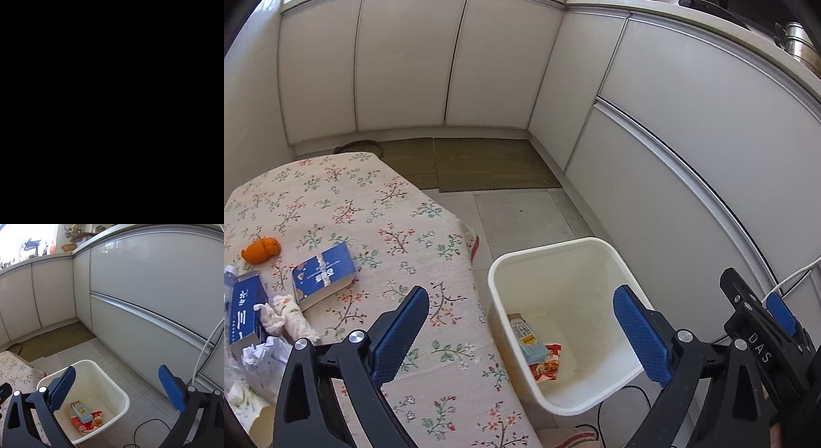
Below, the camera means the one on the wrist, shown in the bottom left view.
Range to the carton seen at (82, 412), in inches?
approximately 13.6 inches

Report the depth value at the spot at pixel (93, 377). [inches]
approximately 14.9 inches

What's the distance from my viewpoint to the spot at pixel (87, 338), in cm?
approximately 92.3 centimeters

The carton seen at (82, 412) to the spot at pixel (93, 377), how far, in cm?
approximately 17.3 centimeters

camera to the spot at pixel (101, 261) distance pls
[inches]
approximately 18.4 inches

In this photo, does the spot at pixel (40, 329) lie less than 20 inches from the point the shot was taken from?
no

